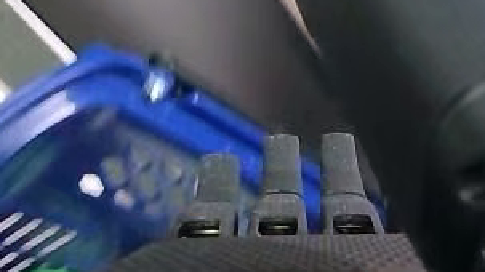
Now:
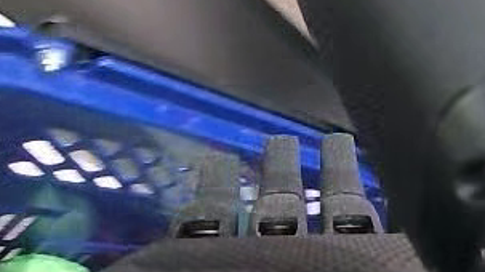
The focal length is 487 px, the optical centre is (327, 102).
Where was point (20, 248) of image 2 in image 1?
[51, 264]
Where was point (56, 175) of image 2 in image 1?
[116, 193]
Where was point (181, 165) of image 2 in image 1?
hidden
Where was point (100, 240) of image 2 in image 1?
hidden
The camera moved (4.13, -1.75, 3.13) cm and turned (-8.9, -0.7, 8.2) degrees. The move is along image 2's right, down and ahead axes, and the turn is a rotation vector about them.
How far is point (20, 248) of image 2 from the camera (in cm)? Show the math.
Match in image 1: (51, 264)
Lens distortion: small
With the camera's turn undone = (51, 264) rotated by (8.9, 0.7, -8.2) degrees = (90, 218)
Parallax in x = 90 − 20 = 70 px
Pixels from centre = 90 − 327 = -237 px
Depth = (focal length × move right − pixels from centre × move ahead) / parallax = (487 × 4.13 − (-237) × 3.13) / 70 = (2011.31 − (-741.81)) / 70 = 2753.12 / 70 = 39.3 cm
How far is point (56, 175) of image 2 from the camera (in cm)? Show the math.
Match in image 1: (116, 193)
Lens distortion: small
With the camera's turn undone = (116, 193) rotated by (8.9, 0.7, -8.2) degrees = (137, 144)
Parallax in x = 137 − 56 = 81 px
Pixels from centre = 137 − 327 = -190 px
Depth = (focal length × move right − pixels from centre × move ahead) / parallax = (487 × 4.13 − (-190) × 3.13) / 81 = (2011.31 − (-594.7)) / 81 = 2606.01 / 81 = 32.2 cm
